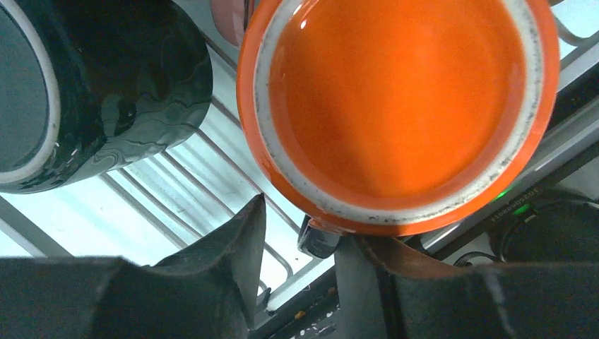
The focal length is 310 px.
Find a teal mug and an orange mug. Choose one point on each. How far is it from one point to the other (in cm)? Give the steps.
Teal mug: at (92, 85), depth: about 9.5 cm
Orange mug: at (395, 106), depth: about 8.2 cm
Difference across the image: about 9.2 cm
Depth difference = 9.5 - 8.2 = 1.3 cm
Distance = sqrt(difference across the image^2 + depth difference^2) = sqrt(9.2^2 + 1.3^2) = 9.3 cm
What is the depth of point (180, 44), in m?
0.142
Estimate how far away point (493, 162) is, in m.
0.080
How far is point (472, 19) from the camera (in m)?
0.072
